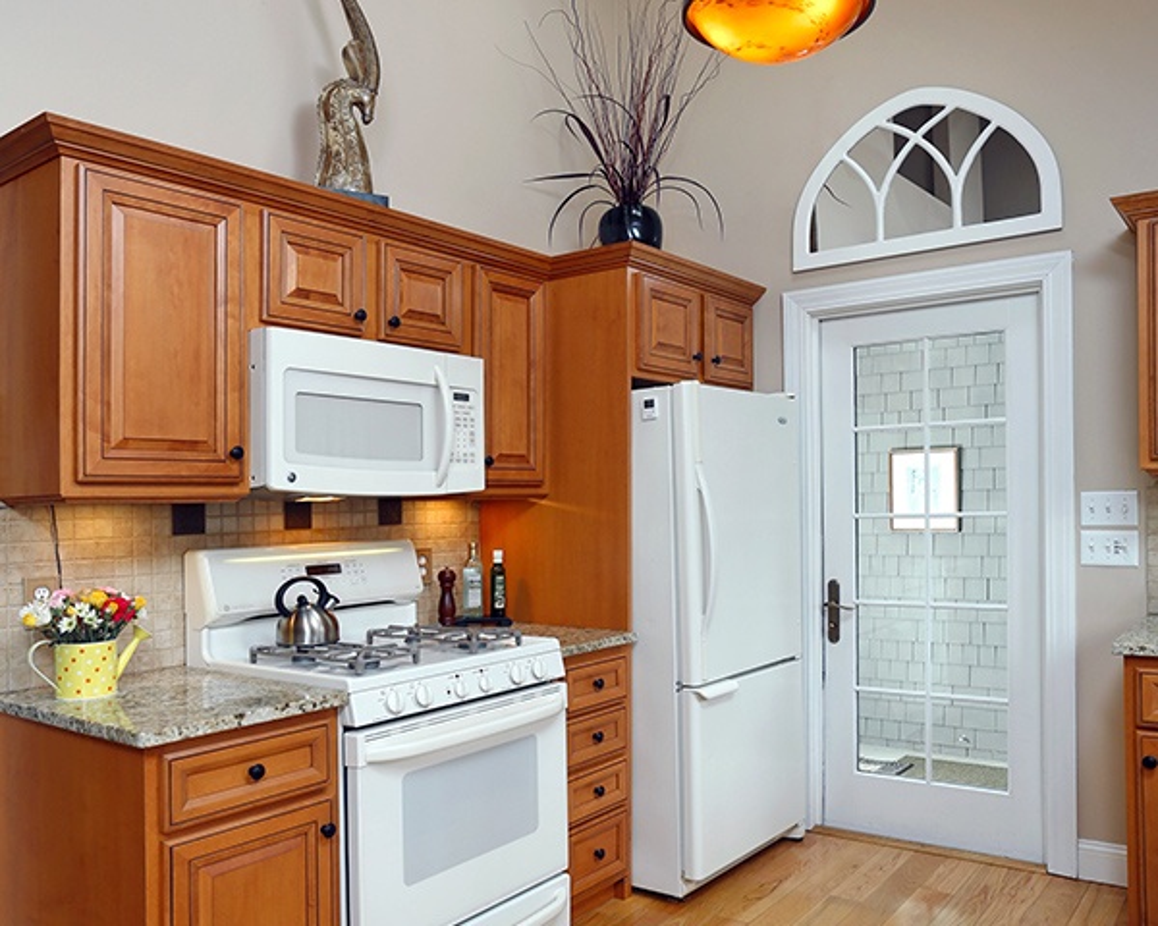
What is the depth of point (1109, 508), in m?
3.44
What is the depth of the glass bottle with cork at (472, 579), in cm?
360.0
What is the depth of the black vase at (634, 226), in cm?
370.3
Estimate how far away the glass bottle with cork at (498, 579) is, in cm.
358.0
